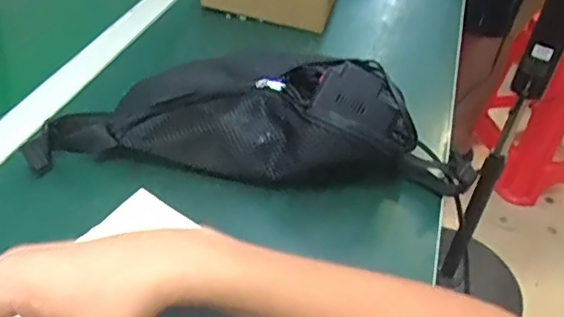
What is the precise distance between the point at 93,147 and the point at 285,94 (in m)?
0.18

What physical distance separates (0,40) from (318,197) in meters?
0.94

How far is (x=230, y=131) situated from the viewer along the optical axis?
0.52 meters

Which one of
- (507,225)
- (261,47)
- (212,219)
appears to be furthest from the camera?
(507,225)

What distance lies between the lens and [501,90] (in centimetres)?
172.4

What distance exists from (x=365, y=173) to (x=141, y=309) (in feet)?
0.91

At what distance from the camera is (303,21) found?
0.75m

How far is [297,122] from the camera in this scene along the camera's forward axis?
49.3cm

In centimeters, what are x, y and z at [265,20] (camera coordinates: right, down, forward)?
(-2.2, -18.4, 76.6)

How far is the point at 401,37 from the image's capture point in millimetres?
882

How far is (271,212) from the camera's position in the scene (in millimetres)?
540

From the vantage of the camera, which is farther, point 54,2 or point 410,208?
point 54,2

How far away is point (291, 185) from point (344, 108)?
90mm

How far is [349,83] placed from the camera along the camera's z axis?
50.8cm

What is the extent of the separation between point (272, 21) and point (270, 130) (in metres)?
0.31

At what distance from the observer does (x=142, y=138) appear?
1.716ft

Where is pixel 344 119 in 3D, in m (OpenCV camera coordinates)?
(0.052, -0.033, 0.486)

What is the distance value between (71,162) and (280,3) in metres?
0.35

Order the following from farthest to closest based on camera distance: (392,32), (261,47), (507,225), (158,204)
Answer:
(507,225) → (392,32) → (261,47) → (158,204)

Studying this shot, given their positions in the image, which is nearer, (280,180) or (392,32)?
(280,180)

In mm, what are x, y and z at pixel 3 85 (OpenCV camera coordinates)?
(-597, -157, 1235)

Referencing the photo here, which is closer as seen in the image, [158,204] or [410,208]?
[158,204]

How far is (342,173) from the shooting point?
0.52m
